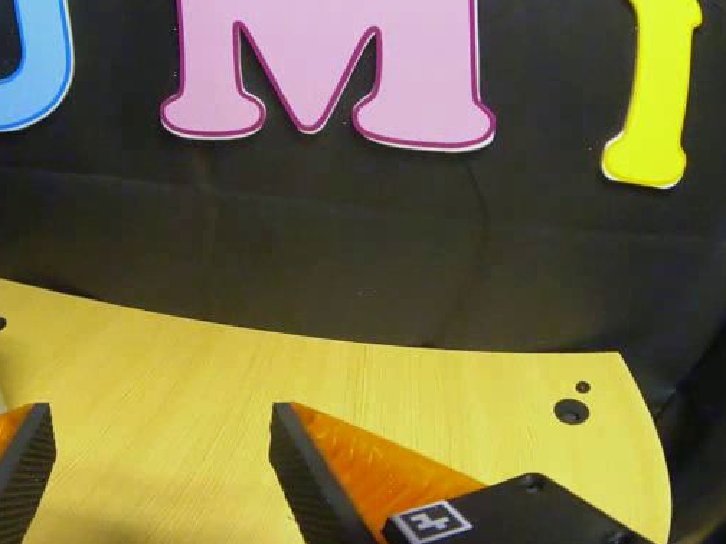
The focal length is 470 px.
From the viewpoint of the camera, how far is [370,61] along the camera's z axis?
0.406 meters

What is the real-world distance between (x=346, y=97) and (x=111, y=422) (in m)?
0.461

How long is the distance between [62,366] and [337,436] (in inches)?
20.03

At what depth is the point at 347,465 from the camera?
0.118m

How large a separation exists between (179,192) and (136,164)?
6.4 centimetres

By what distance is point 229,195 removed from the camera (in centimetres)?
49.9

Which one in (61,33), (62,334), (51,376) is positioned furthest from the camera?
(62,334)

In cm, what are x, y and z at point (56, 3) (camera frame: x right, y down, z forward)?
(-30.8, -34.7, 34.6)

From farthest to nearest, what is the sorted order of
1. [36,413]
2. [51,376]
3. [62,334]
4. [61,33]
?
[62,334]
[51,376]
[61,33]
[36,413]

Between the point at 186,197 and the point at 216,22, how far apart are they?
0.234m

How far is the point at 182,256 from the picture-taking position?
0.556m

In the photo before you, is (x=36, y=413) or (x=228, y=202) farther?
(x=228, y=202)

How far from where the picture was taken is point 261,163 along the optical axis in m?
0.473

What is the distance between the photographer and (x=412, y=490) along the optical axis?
0.105 meters

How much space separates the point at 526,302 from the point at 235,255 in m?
0.387

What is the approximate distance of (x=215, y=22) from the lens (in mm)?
378

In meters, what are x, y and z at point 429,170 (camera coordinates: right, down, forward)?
(0.075, -0.114, 0.474)

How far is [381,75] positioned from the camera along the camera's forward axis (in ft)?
1.353

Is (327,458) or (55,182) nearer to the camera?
(327,458)

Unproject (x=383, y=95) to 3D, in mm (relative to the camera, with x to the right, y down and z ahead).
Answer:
(32, -188, 425)

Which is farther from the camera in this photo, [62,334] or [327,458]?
[62,334]

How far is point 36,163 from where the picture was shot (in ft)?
1.523

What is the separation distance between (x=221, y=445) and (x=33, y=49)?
22.07 inches
